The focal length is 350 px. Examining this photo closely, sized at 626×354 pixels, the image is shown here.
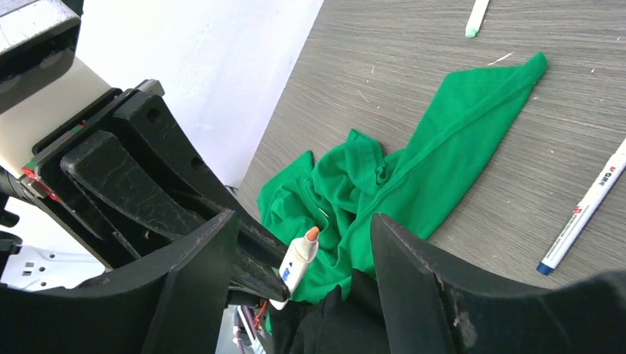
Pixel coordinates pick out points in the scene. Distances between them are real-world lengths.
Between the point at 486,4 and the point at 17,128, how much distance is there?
1.362ft

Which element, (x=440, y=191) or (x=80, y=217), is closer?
(x=80, y=217)

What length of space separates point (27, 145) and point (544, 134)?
35.1cm

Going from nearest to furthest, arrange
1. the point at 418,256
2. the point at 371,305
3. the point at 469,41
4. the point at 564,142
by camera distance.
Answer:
the point at 418,256 → the point at 564,142 → the point at 371,305 → the point at 469,41

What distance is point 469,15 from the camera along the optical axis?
0.39 m

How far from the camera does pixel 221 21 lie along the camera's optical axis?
0.66 meters

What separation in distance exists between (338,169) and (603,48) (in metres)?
0.27

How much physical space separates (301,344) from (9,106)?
1.043 feet

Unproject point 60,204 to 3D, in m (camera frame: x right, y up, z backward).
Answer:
(-0.113, -0.013, -0.152)

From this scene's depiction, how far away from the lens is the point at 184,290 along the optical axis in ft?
0.28

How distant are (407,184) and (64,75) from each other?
294 mm

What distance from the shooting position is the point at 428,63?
1.365 ft

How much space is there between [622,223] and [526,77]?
140 mm

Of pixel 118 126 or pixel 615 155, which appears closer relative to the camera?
pixel 118 126

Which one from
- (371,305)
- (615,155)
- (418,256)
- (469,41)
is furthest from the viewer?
(469,41)

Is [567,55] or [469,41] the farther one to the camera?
[469,41]

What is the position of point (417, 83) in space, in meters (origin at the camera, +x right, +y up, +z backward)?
(0.128, 0.114, -0.422)

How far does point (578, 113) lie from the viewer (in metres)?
0.28

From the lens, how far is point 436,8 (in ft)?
1.41

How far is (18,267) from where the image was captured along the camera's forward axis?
0.40m

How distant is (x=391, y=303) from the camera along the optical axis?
0.366 feet

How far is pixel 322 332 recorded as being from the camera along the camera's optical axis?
31.8 centimetres

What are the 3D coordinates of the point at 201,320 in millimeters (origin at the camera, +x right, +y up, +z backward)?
(-32, -42, -100)
